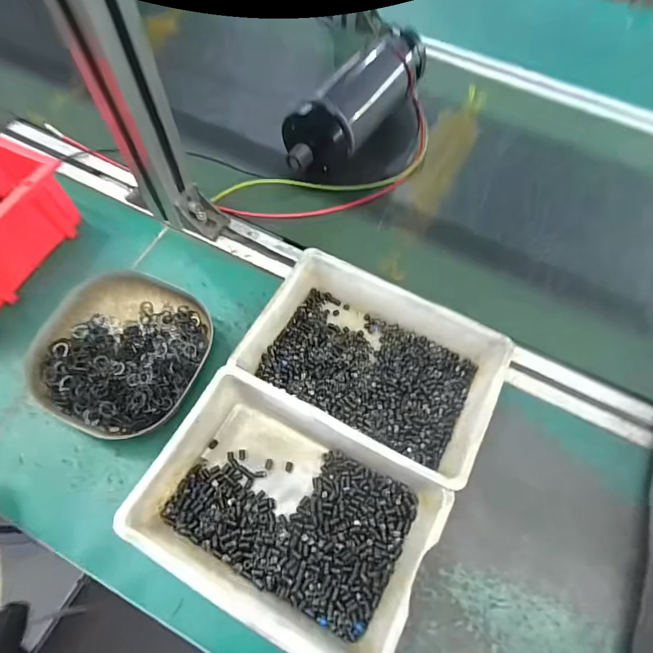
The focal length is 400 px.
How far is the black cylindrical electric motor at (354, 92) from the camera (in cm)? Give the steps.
Endpoints: (288, 164), (422, 43)
Actual size ≈ 22.0 cm
Size in the image = √((422 − 288)² + (164 − 43)²) = 181 px
Distance = focal length × actual size ÷ size in the image = 400 × 22.0 ÷ 181 = 48.6 cm
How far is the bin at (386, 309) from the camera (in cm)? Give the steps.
Endpoints: (263, 308), (490, 422)
Actual size ≈ 22.6 cm
Size in the image = √((490 − 263)² + (422 − 308)²) = 254 px
Distance = focal length × actual size ÷ size in the image = 400 × 22.6 ÷ 254 = 35.6 cm
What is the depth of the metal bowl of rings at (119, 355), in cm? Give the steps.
Endpoints: (163, 281), (76, 429)
Actual size ≈ 15.9 cm
Size in the image = √((163 − 76)² + (429 − 281)²) = 172 px
Distance = focal length × actual size ÷ size in the image = 400 × 15.9 ÷ 172 = 37.0 cm
